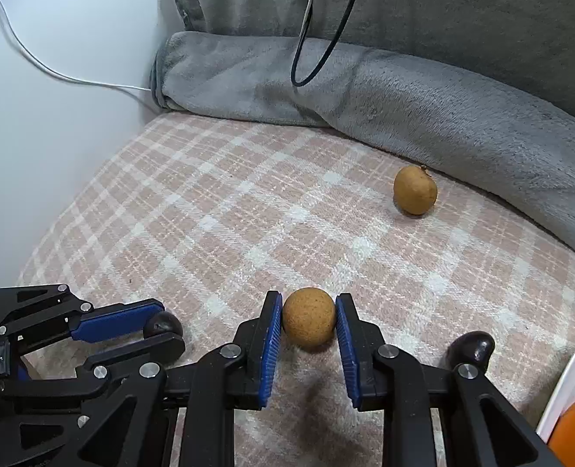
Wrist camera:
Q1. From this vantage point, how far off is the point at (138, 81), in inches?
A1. 10.9in

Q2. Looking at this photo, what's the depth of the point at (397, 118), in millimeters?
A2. 167mm

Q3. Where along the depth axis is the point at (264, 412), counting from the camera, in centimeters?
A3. 11.0cm

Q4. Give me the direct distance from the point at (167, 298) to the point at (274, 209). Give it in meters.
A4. 0.092m

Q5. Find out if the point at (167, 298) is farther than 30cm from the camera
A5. nope

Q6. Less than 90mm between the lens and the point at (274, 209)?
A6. nope

